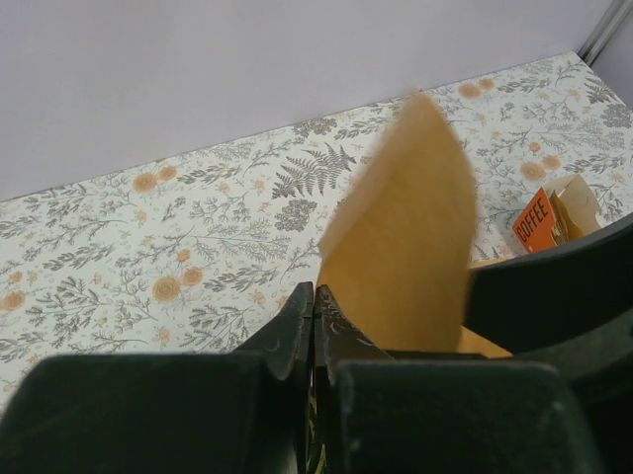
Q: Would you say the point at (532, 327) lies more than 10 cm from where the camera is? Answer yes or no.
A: yes
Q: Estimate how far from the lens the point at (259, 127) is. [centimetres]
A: 68.2 cm
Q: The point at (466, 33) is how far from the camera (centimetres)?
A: 64.5 cm
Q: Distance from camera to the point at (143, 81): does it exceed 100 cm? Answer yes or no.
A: no
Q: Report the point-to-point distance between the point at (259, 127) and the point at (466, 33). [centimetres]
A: 38.7 cm
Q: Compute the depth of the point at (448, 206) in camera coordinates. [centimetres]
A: 14.2 cm
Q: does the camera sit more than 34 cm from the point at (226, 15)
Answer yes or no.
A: yes
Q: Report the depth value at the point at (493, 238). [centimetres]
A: 58.2 cm
